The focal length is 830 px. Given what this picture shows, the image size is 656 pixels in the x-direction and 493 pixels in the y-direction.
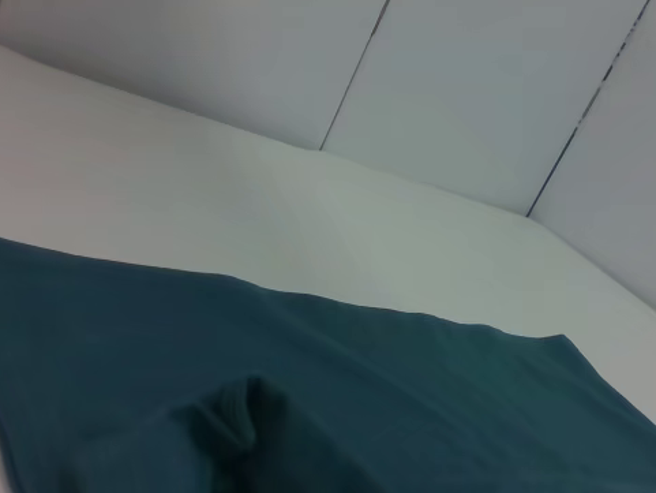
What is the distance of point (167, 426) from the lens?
14.57 inches

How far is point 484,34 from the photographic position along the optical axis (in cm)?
104.6

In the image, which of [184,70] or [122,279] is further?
[184,70]

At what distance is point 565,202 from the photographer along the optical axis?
1.191 meters

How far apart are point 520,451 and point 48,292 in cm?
29.6

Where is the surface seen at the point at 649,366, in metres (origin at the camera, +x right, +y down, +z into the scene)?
(0.315, 0.118, 0.815)

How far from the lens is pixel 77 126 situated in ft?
2.332

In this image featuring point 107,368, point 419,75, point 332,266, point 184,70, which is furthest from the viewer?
point 419,75

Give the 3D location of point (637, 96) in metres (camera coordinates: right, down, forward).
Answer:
(0.417, -0.202, 1.123)

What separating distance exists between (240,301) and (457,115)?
631 mm

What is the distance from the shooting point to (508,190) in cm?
119.3

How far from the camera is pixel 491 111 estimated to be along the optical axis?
3.638ft

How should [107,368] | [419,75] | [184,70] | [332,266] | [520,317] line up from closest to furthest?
[107,368]
[332,266]
[520,317]
[184,70]
[419,75]

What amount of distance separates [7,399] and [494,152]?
0.895m

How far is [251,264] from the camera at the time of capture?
605 millimetres

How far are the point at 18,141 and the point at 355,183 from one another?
42.3 centimetres

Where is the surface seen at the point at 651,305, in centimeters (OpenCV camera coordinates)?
(41.1, 7.5, 105.7)

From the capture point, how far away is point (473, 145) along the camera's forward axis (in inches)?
44.21

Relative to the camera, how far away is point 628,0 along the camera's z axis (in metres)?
1.117

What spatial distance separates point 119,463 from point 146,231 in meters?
0.258

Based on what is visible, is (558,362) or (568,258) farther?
(568,258)

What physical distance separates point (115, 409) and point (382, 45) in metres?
0.709

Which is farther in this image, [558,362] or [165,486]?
[558,362]
